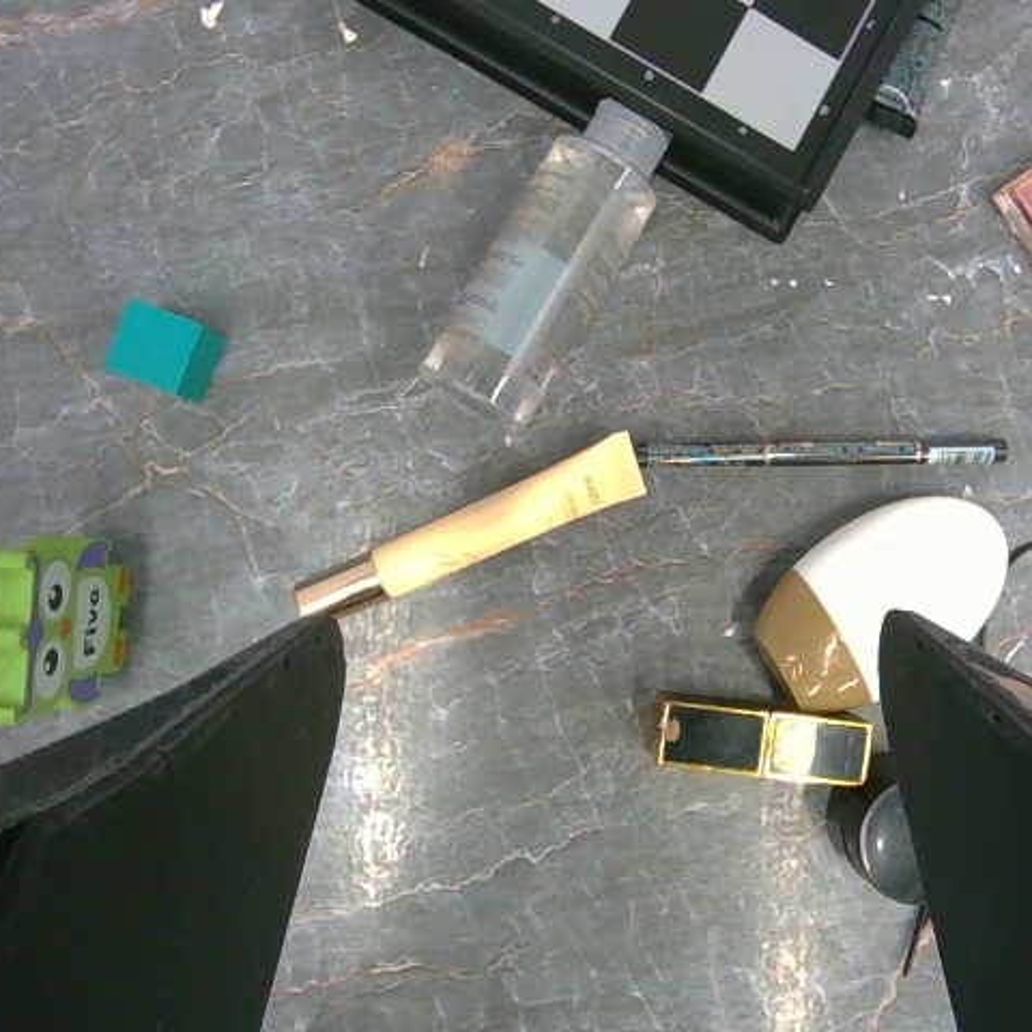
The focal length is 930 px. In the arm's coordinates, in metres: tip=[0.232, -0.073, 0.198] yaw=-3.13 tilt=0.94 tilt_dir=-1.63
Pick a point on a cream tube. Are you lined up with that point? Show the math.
Cream tube: pixel (480, 536)
Where the gripper would land if it went straight down: (557, 600)
Gap right in the picture ≈ -0.028 m
Gap up in the picture ≈ 0.023 m
Picture right, in the arm's axes = (cos(yaw), sin(yaw)) = (cos(-3.13), sin(-3.13)) = (-1.000, -0.012)
Picture up, in the arm's axes = (-sin(yaw), cos(yaw)) = (0.012, -1.000)
Move = gap right * picture right + gap up * picture up = -0.028 * (-1.000, -0.012) + 0.023 * (0.012, -1.000) = (0.028, -0.023) m
New position = tip + move = (0.232, -0.073) + (0.028, -0.023) = (0.260, -0.096) m
Length of the move = sqrt(0.028^2 + (-0.023)^2) = 0.036 m
Lined up (within 0.02 m)? 0.036 >= 0.02, so no
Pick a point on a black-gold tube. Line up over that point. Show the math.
Black-gold tube: pixel (764, 742)
Where the gripper would land if it went straight down: (557, 600)
Gap right in the picture ≈ 0.069 m
Gap up in the picture ≈ -0.049 m
Picture right, in the arm's axes = (cos(yaw), sin(yaw)) = (cos(-3.13), sin(-3.13)) = (-1.000, -0.012)
Picture up, in the arm's axes = (-sin(yaw), cos(yaw)) = (0.012, -1.000)
Move = gap right * picture right + gap up * picture up = 0.069 * (-1.000, -0.012) + (-0.049) * (0.012, -1.000) = (-0.070, 0.048) m
New position = tip + move = (0.232, -0.073) + (-0.070, 0.048) = (0.162, -0.025) m
Length of the move = sqrt((-0.070)^2 + 0.048^2) = 0.085 m
Lined up already (within 0.02 m)? 0.085 >= 0.02, so no
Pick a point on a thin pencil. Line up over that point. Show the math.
Thin pencil: pixel (822, 452)
Where the gripper would land if it went straight down: (557, 600)
Gap right in the picture ≈ 0.096 m
Gap up in the picture ≈ 0.054 m
Picture right, in the arm's axes = (cos(yaw), sin(yaw)) = (cos(-3.13), sin(-3.13)) = (-1.000, -0.012)
Picture up, in the arm's axes = (-sin(yaw), cos(yaw)) = (0.012, -1.000)
Move = gap right * picture right + gap up * picture up = 0.096 * (-1.000, -0.012) + 0.054 * (0.012, -1.000) = (-0.095, -0.055) m
New position = tip + move = (0.232, -0.073) + (-0.095, -0.055) = (0.137, -0.128) m
Length of the move = sqrt((-0.095)^2 + (-0.055)^2) = 0.110 m
Lined up already (within 0.02 m)? 0.110 >= 0.02, so no
